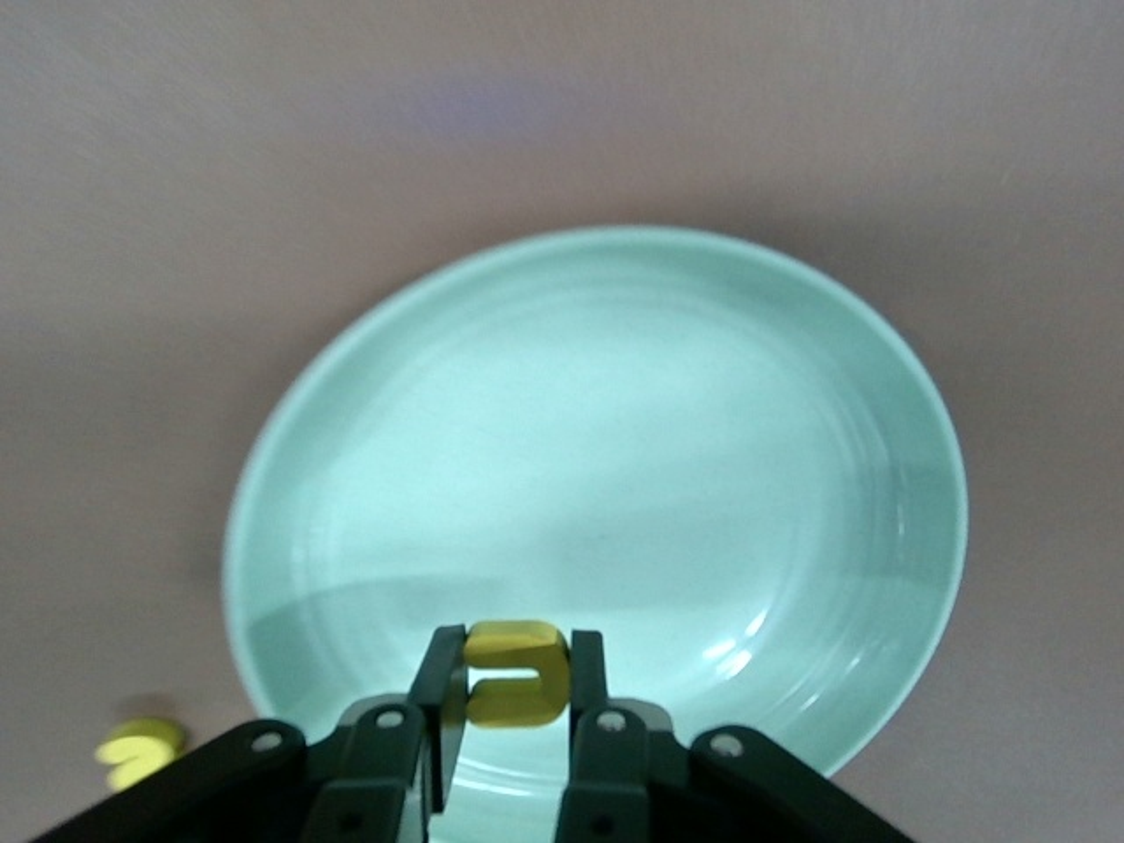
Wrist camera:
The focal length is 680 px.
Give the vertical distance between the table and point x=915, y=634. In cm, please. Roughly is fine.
2

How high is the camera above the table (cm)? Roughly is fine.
18

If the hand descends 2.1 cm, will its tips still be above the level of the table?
yes

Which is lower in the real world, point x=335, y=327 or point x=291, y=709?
point x=335, y=327

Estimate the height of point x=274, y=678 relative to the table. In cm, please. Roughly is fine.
2

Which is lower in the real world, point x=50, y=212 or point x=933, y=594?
point x=50, y=212

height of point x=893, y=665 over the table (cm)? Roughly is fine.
2

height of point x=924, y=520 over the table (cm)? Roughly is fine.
2

